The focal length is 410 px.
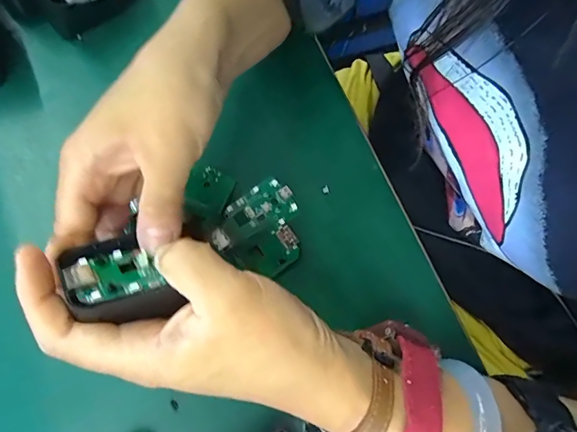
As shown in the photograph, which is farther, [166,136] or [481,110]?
[481,110]

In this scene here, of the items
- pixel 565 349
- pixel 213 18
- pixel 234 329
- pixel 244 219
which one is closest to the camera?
pixel 234 329

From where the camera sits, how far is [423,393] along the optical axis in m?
0.184

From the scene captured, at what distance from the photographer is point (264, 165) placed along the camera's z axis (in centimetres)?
27.7

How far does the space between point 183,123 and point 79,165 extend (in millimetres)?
51

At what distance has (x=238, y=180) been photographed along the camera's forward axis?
272 mm

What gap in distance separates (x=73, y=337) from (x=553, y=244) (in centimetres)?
20.5

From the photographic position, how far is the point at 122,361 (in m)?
0.159

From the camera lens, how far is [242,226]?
0.267 meters

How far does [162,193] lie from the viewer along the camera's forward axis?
0.185m

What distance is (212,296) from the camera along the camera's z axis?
15.7cm

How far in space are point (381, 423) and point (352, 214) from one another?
0.138m

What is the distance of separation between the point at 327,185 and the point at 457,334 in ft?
0.390

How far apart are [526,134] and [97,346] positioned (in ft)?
0.662

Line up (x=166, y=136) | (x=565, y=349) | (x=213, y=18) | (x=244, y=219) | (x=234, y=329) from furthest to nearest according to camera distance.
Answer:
1. (x=565, y=349)
2. (x=244, y=219)
3. (x=213, y=18)
4. (x=166, y=136)
5. (x=234, y=329)

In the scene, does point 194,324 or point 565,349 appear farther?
point 565,349

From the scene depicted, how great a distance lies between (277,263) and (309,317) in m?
0.090

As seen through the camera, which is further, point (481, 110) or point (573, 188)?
point (481, 110)

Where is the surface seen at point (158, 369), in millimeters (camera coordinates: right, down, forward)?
(-52, 61, 161)

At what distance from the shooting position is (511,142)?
0.654ft

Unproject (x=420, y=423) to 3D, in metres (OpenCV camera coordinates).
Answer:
(0.055, 0.087, 0.180)

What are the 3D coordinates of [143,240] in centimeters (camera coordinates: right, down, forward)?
(-6.9, 1.2, 19.2)

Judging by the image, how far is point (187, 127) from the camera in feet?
0.605
